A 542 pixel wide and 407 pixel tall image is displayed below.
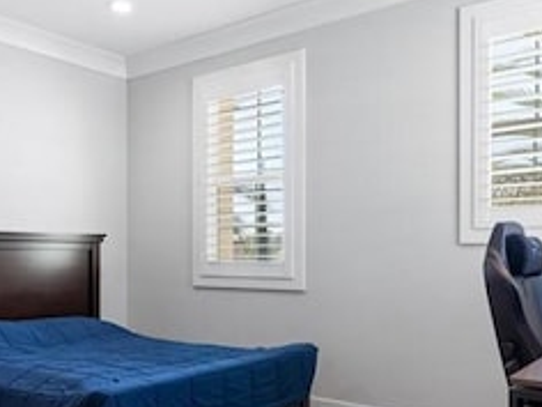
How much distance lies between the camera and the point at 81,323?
4.21 m

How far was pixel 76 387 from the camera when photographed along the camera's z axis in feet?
8.35

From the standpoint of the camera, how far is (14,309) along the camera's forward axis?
4.21 metres

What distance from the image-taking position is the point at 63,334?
3964 mm

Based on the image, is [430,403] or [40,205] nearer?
[430,403]

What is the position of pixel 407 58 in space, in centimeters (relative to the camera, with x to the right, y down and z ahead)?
(81, -85, 381)

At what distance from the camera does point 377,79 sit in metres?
3.93

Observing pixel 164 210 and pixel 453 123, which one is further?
pixel 164 210

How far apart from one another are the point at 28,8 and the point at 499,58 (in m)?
3.03

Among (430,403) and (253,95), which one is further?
(253,95)

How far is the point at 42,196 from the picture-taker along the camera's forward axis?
15.3 feet

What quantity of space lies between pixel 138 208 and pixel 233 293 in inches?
49.0

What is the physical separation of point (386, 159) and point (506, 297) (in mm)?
1735

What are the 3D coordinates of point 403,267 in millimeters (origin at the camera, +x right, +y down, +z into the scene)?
(790, 401, 3747)

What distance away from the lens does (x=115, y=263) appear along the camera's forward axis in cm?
518

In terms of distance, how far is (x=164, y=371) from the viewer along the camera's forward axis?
2861 millimetres

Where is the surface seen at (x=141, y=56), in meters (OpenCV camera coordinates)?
(-1.09, -1.21, 5.21)

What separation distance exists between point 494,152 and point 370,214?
828 mm

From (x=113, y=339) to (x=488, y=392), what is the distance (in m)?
2.40

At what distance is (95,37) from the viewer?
482cm

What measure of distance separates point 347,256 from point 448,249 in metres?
0.67
